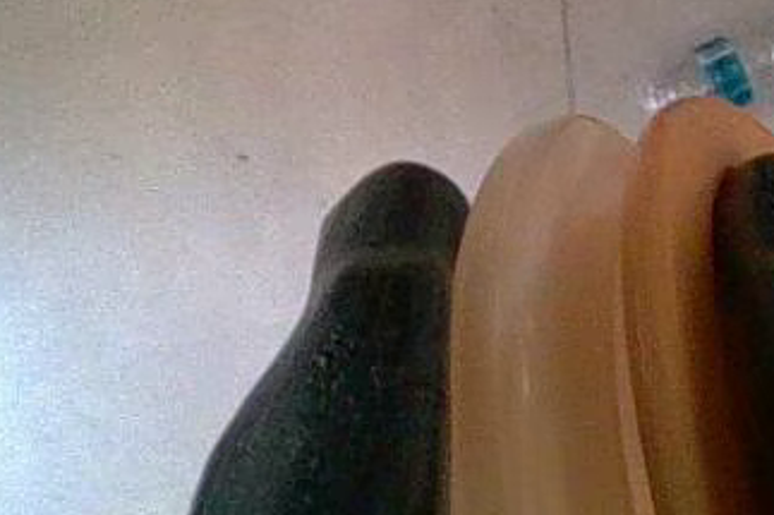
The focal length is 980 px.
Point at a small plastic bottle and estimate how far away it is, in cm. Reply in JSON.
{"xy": [746, 68], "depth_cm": 63.2}
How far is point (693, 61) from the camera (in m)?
0.631
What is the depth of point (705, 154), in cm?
9.6
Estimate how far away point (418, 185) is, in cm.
9.2
